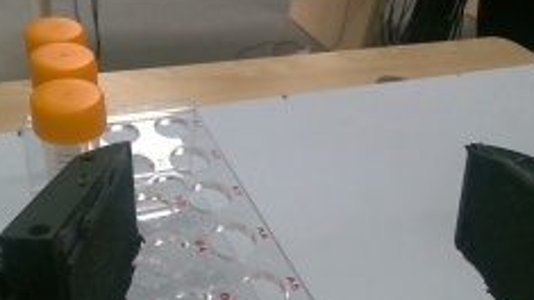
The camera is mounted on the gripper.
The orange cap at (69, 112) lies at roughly 13.8 cm from the camera.
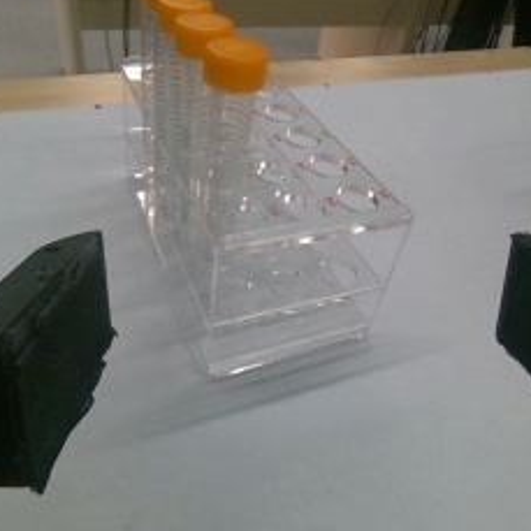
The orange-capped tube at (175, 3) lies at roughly 19.0 cm from the camera.
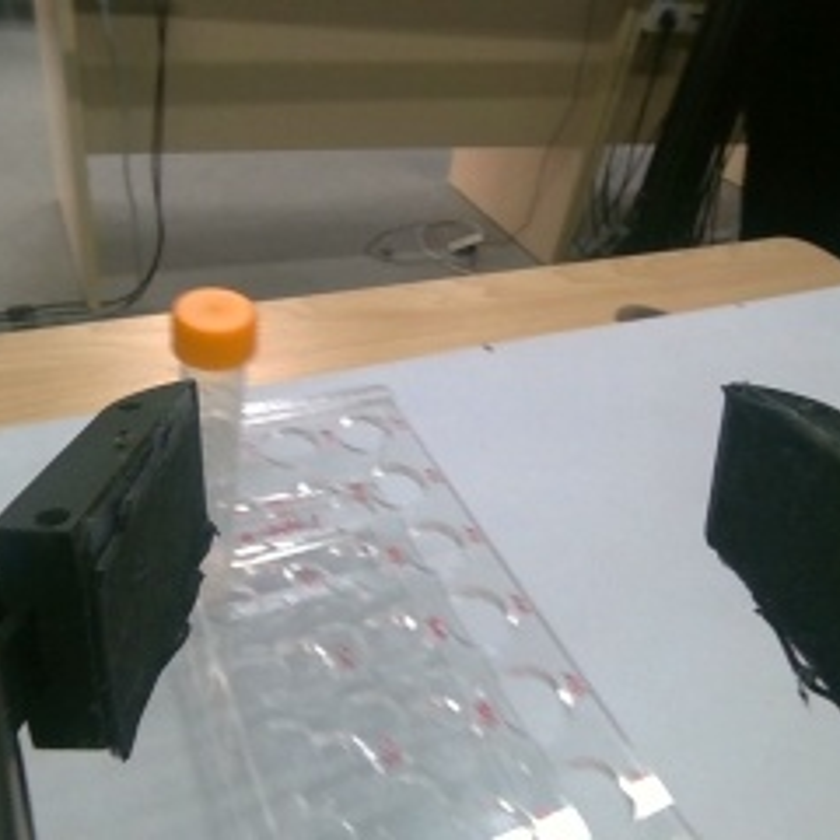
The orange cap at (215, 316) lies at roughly 18.2 cm from the camera.
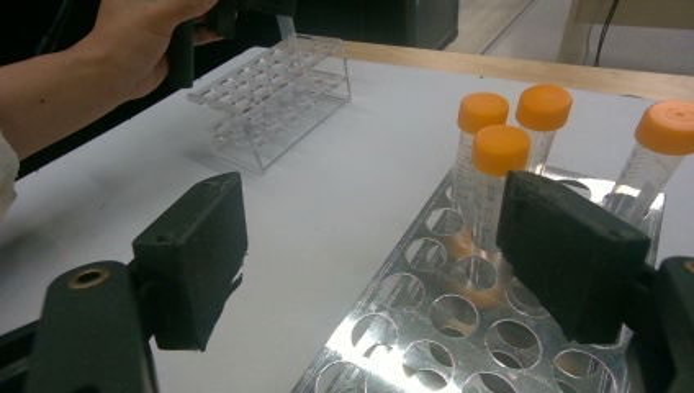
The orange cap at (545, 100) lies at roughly 15.2 cm from the camera.
